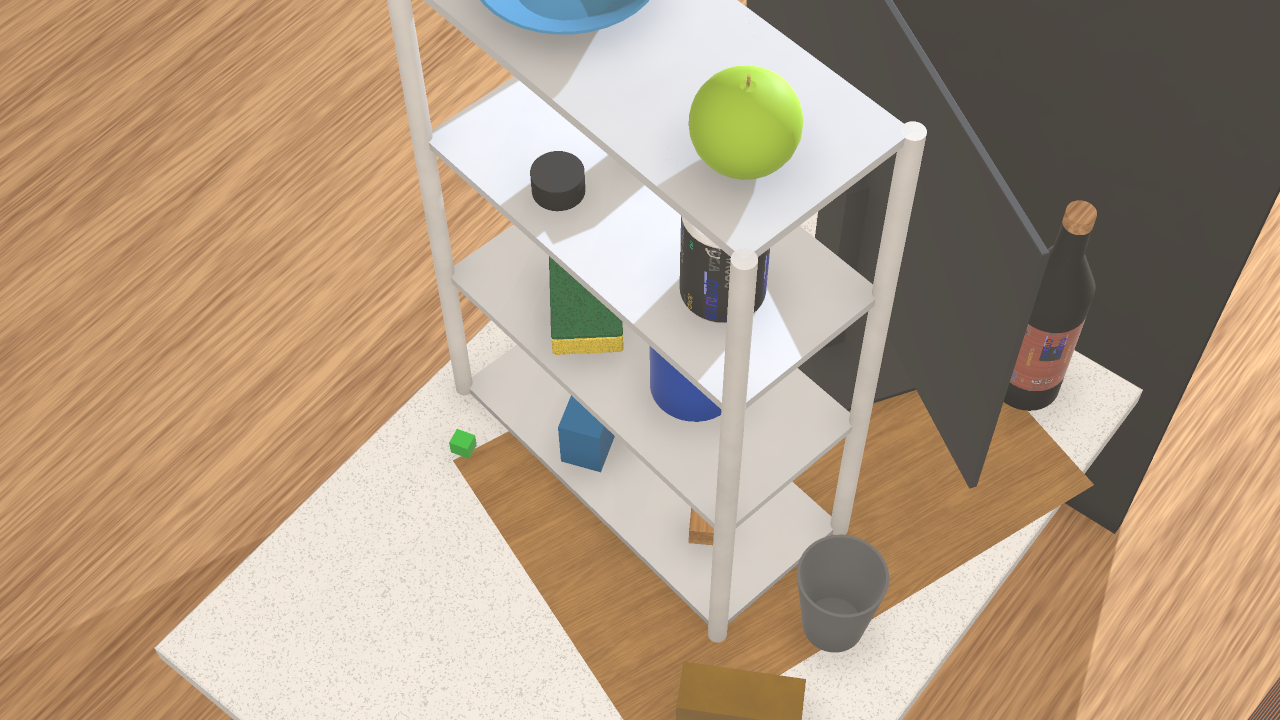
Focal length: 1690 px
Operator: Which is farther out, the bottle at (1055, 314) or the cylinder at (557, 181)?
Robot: the bottle
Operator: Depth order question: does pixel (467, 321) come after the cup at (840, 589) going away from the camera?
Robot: yes
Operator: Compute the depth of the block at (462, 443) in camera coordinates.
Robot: 183 centimetres
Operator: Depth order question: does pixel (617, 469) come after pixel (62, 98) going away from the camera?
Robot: no
